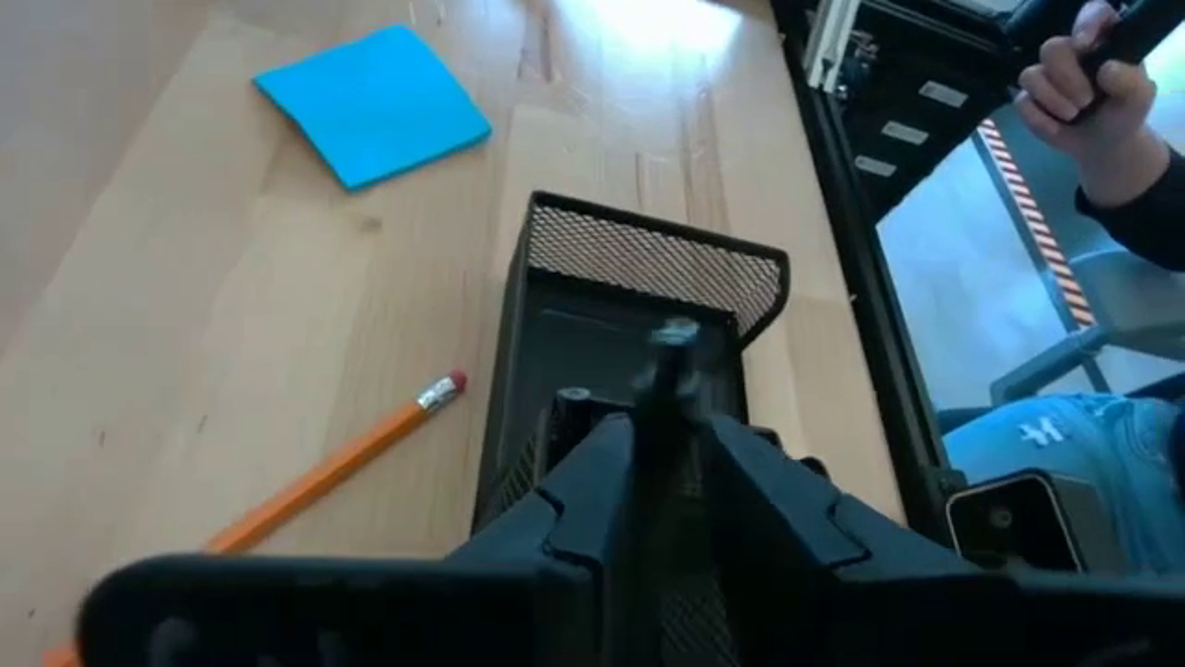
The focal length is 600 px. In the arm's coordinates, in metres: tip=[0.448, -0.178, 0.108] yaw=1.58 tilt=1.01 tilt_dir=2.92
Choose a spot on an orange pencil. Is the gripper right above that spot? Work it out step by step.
Orange pencil: pixel (343, 462)
Where the gripper would land: (653, 443)
Offset right in the picture ≈ -0.060 m
Offset up in the picture ≈ 0.031 m (as if seen from straight overhead; perspective puts the point's pixel below the landing spot)
Picture right, in the arm's axes = (cos(yaw), sin(yaw)) = (cos(1.58), sin(1.58)) = (-0.009, 1.000)
Picture up, in the arm's axes = (-sin(yaw), cos(yaw)) = (-1.000, -0.009)
Move = offset right × picture right + offset up × picture up = -0.060 × (-0.009, 1.000) + 0.031 × (-1.000, -0.009) = (-0.030, -0.060) m
Goal = tip + move = (0.448, -0.178) + (-0.030, -0.060) = (0.418, -0.238) m
Distance to move = √((-0.030)² + (-0.060)²) = 0.067 m
Lined up (within 0.02 m)? 0.067 ≥ 0.02, so no
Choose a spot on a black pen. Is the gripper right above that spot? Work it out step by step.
Black pen: pixel (661, 378)
Where the gripper would land: (653, 443)
Offset right in the picture ≈ -0.004 m
Offset up in the picture ≈ 0.005 m
Picture right, in the arm's axes = (cos(yaw), sin(yaw)) = (cos(1.58), sin(1.58)) = (-0.009, 1.000)
Picture up, in the arm's axes = (-sin(yaw), cos(yaw)) = (-1.000, -0.009)
Move = offset right × picture right + offset up × picture up = -0.004 × (-0.009, 1.000) + 0.005 × (-1.000, -0.009) = (-0.005, -0.004) m
Goal = tip + move = (0.448, -0.178) + (-0.005, -0.004) = (0.443, -0.182) m
Distance to move = √((-0.005)² + (-0.004)²) = 0.006 m
Lined up (within 0.02 m)? 0.006 < 0.02, so yes
